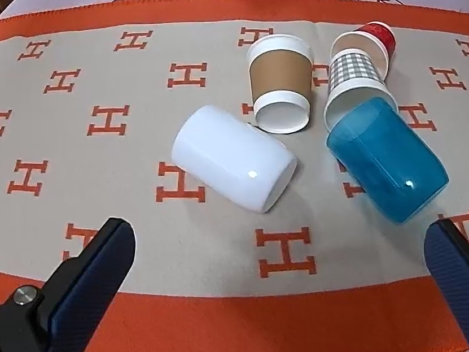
Query: To move the view from the white cup located at (235, 158) over to the blue translucent cup located at (378, 150), should the camera pan left or right? Format: JSON
Result: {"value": "right"}
Query: For someone standing across from the camera and looking straight back at it, is the brown paper cup located at (278, 58) to the right or left of the blue translucent cup located at (378, 150)? Format: JSON
Result: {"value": "right"}
Query: Suppose the image is mirrored top-to-bottom; is the blue translucent cup located at (378, 150) then positioned lower in it than the brown paper cup located at (278, 58)? Format: JSON
Result: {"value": "no"}
Query: Scanning the photo from top to bottom, which of the brown paper cup located at (278, 58) or the blue translucent cup located at (378, 150) would you reach first? Format: JSON
Result: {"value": "the brown paper cup"}
